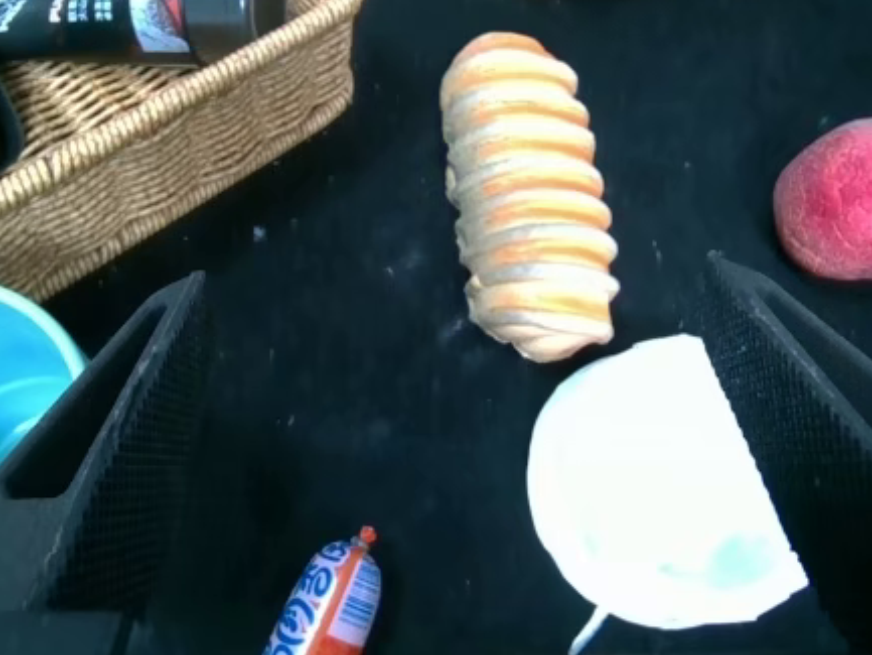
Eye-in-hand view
Which is closer to the camera if you compare the small orange sausage and the lid? -> the small orange sausage
Confirm or deny: the roll is wider than 5 inches. Yes or no? -> no
The roll — depth, in inches? -> 9.8 inches
